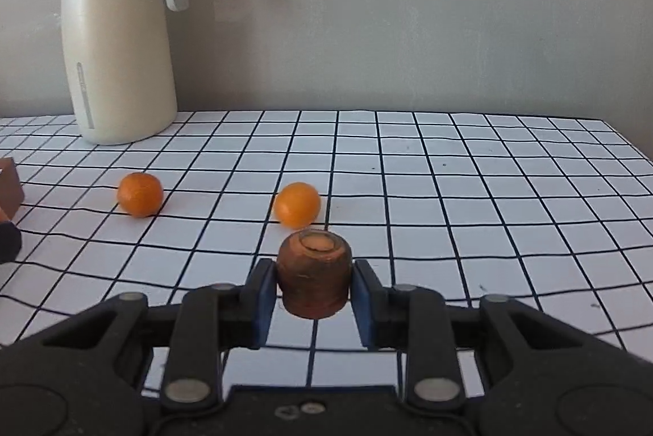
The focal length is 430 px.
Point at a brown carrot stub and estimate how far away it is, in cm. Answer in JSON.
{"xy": [316, 259], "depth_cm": 13.1}
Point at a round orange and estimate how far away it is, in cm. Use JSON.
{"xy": [296, 205], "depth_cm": 30.5}
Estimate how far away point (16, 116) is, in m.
0.623
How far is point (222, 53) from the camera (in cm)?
54.3
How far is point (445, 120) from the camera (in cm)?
49.8
